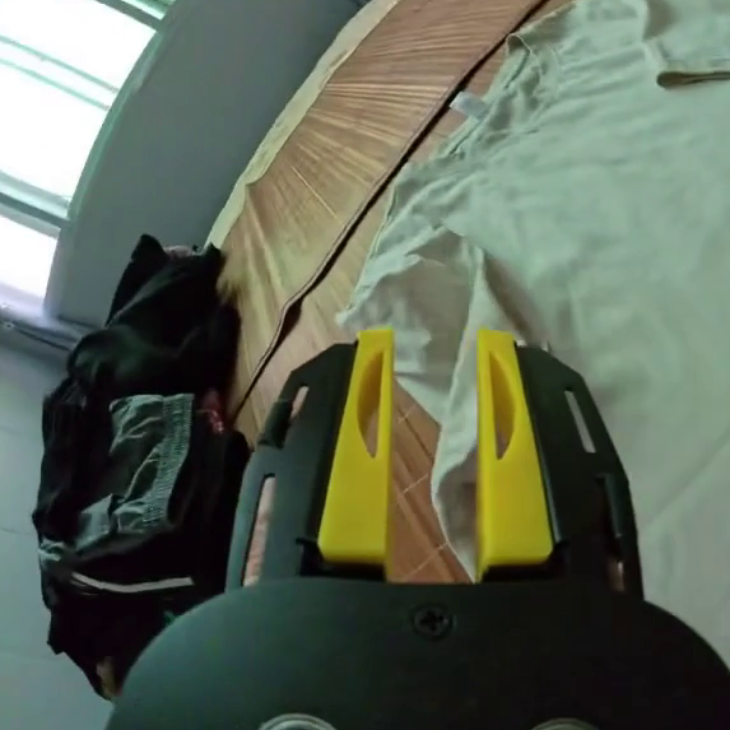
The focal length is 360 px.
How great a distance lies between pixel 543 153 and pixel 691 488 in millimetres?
310

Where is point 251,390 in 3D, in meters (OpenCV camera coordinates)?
(-0.199, 0.045, 0.620)

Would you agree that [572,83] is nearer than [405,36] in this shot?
Yes

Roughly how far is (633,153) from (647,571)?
31.6cm

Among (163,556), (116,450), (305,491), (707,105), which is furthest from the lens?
(116,450)

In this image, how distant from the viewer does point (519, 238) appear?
0.928 ft

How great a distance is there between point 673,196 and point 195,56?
6.550ft

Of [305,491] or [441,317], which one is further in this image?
[441,317]

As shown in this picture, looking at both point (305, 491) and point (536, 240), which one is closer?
point (305, 491)

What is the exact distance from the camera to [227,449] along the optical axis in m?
0.534

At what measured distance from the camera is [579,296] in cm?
23.3

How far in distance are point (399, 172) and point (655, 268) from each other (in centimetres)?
32.9

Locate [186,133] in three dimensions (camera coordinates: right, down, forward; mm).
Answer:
(-886, -1046, 1385)

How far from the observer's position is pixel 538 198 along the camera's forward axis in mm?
275

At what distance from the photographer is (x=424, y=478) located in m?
0.301

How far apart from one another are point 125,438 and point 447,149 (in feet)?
2.211

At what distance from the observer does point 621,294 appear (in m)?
0.207

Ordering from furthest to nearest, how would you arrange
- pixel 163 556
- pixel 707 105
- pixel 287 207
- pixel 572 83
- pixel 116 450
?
pixel 287 207 → pixel 116 450 → pixel 163 556 → pixel 572 83 → pixel 707 105

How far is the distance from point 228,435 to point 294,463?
516 millimetres

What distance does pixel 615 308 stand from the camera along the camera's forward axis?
0.684 feet

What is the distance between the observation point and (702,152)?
159 millimetres

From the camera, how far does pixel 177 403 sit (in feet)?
1.961

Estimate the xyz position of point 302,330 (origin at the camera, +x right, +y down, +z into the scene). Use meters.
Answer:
(-0.092, -0.049, 0.526)
